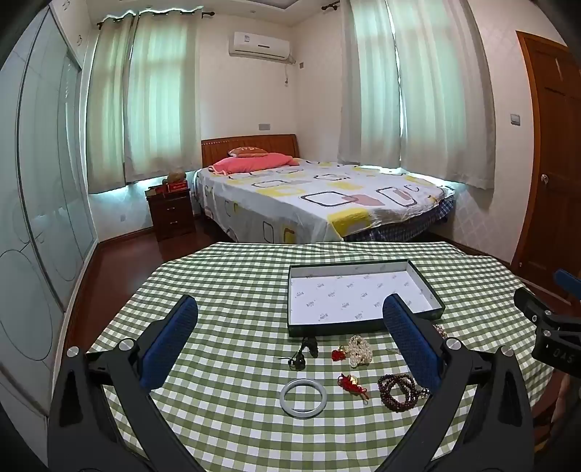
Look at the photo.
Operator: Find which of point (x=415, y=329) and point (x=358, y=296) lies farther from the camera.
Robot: Point (x=358, y=296)
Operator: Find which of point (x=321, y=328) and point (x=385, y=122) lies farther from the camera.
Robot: Point (x=385, y=122)
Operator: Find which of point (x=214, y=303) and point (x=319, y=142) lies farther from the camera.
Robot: Point (x=319, y=142)
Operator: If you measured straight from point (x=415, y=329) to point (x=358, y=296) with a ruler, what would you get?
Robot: About 43.7 cm
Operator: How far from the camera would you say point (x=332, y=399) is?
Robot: About 26.4 cm
